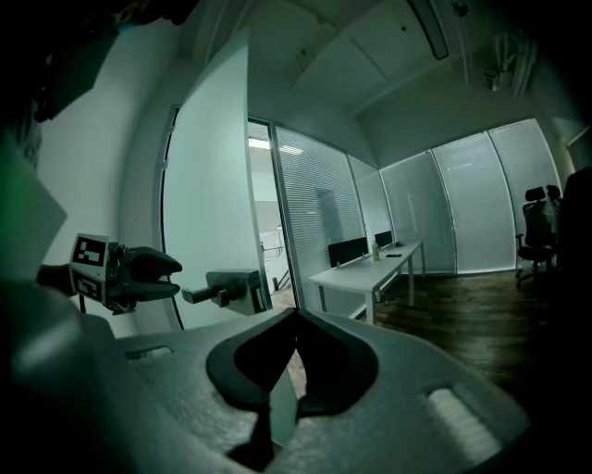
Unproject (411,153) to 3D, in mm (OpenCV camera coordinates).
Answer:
(2096, -1511, 1895)

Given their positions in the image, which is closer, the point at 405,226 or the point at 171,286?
the point at 171,286

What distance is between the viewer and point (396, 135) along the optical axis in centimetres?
200.7

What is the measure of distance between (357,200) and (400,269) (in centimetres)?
182.9

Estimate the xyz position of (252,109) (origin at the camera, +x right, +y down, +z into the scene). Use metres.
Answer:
(-0.426, -1.224, 1.043)

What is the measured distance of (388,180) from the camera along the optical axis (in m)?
2.412

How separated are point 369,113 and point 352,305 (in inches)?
147.28

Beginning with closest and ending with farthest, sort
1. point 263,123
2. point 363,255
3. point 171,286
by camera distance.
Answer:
1. point 171,286
2. point 263,123
3. point 363,255

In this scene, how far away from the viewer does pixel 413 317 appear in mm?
1151

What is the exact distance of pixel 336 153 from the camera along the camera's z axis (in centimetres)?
171.1

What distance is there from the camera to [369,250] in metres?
1.813

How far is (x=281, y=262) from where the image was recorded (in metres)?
2.943

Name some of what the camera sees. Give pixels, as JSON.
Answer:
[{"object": "handle", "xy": [214, 291]}]

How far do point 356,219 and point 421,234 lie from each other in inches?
59.14

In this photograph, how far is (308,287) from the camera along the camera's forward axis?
120.4 cm

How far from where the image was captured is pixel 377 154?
2.386 meters

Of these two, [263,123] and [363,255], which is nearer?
[263,123]

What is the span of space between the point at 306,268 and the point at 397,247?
1479 mm
